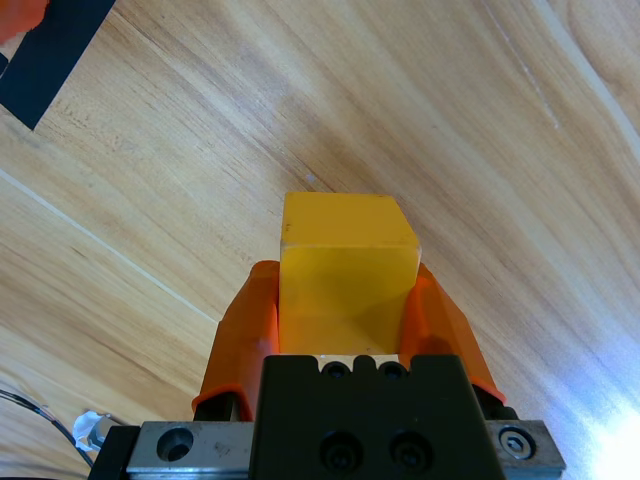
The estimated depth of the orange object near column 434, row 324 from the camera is four inches.
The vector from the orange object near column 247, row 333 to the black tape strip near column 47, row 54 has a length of six inches.
